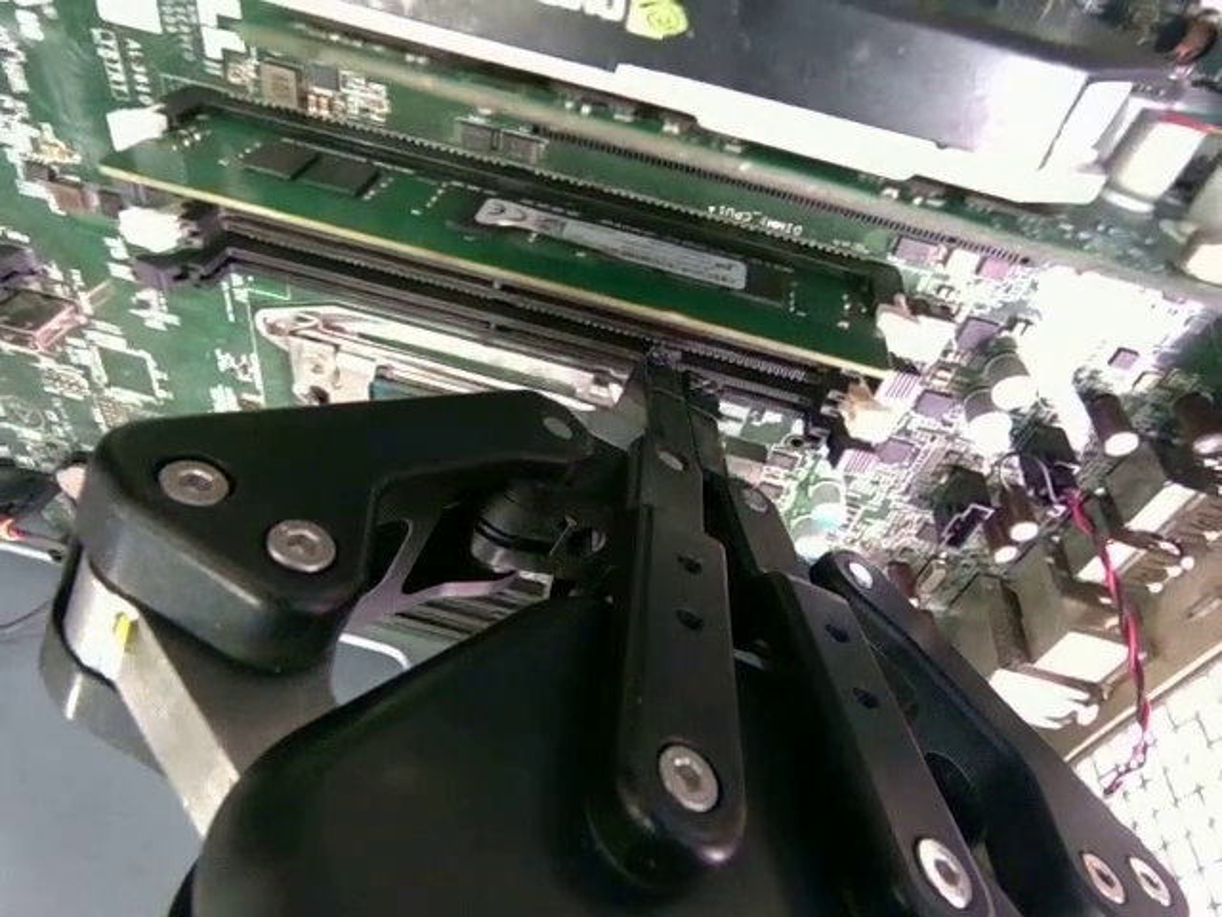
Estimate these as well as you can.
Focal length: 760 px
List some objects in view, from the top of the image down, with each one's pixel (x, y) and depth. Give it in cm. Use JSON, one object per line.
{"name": "cylindrical capacitor", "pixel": [1158, 148], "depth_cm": 7.6}
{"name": "green RAM module", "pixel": [352, 188], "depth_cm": 13.0}
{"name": "green motherboard", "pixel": [224, 205], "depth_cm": 12.2}
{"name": "black RAM slot", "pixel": [440, 298], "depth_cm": 16.3}
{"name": "cylindrical capacitor", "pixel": [1011, 384], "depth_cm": 14.7}
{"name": "cylindrical capacitor", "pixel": [1198, 417], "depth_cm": 14.6}
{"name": "cylindrical capacitor", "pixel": [988, 426], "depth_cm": 15.4}
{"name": "cylindrical capacitor", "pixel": [1116, 432], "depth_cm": 14.6}
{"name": "cylindrical capacitor", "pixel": [825, 495], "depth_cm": 17.9}
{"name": "cylindrical capacitor", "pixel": [1016, 511], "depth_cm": 16.7}
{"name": "cylindrical capacitor", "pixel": [995, 532], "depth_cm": 17.2}
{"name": "cylindrical capacitor", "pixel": [810, 539], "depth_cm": 18.5}
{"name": "cylindrical capacitor", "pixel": [902, 575], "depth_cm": 19.4}
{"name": "red and black wire", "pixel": [1129, 625], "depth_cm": 14.4}

